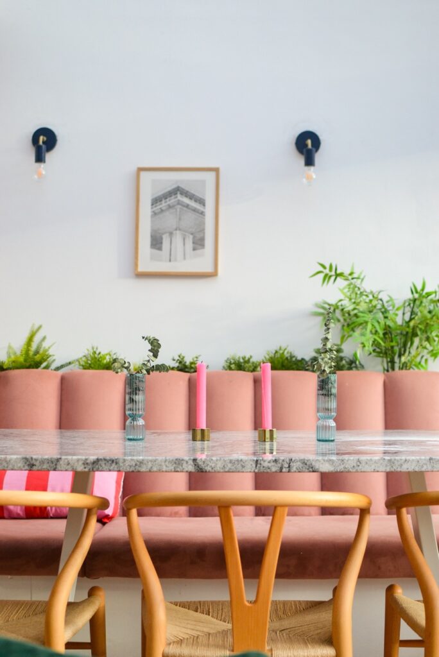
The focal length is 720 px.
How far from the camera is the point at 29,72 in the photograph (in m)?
3.72

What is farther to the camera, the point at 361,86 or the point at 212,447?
the point at 361,86

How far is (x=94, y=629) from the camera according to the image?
164 cm

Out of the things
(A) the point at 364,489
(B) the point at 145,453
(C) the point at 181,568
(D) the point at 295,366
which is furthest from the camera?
(D) the point at 295,366

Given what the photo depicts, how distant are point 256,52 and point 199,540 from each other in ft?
8.29

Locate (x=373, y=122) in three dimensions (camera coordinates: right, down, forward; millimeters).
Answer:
(781, -1046, 3650)

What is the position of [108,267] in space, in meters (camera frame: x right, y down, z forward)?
(-0.56, -0.30, 3.61)

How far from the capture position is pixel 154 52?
3.71 metres

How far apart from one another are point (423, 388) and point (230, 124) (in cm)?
167

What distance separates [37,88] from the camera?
3.72 m

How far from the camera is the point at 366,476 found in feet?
9.38

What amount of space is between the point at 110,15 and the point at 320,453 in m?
3.03

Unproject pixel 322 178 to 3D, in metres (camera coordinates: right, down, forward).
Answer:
(0.52, -0.76, 3.64)

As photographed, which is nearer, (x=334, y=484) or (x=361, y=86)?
(x=334, y=484)

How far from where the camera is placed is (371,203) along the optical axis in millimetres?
3623

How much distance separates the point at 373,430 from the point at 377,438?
790 mm

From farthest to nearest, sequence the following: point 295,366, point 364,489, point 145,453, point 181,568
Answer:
point 295,366 → point 364,489 → point 181,568 → point 145,453

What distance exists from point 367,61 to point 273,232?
1.01 metres

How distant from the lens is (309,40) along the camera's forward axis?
3695 mm

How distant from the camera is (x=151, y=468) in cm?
139

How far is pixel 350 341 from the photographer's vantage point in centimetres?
356

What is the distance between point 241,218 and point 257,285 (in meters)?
0.35

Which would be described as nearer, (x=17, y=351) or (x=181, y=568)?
(x=181, y=568)
